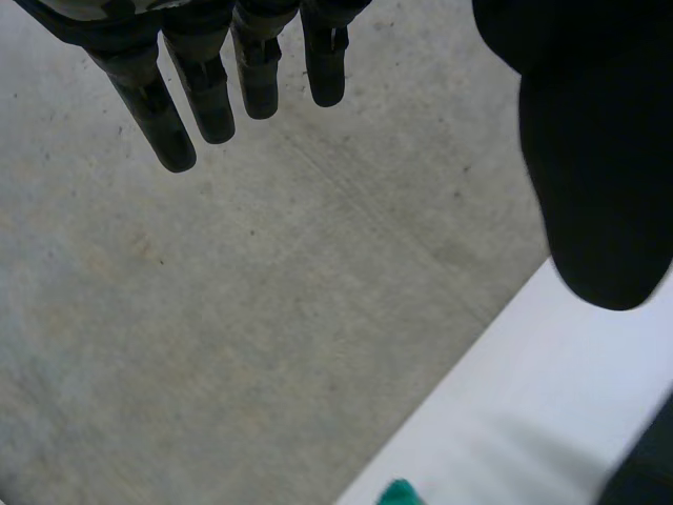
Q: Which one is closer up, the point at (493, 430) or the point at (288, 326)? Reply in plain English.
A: Comparing how far the point at (493, 430) and the point at (288, 326) are from the camera, the nearer is the point at (493, 430).
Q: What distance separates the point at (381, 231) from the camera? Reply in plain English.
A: The point at (381, 231) lies at roughly 56.3 centimeters from the camera.
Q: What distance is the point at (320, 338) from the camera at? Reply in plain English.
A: Measured from the camera, the point at (320, 338) is 54.3 centimeters away.
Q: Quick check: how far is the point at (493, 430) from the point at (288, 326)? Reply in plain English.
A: The Euclidean distance from the point at (493, 430) to the point at (288, 326) measures 27.7 centimeters.
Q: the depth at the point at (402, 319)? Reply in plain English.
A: From the viewpoint of this photo, the point at (402, 319) is 55.3 centimeters away.
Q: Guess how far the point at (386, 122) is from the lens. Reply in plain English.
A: From where the picture was taken, the point at (386, 122) is about 58.0 centimeters away.
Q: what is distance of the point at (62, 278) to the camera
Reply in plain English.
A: The camera is separated from the point at (62, 278) by 52.6 centimeters.
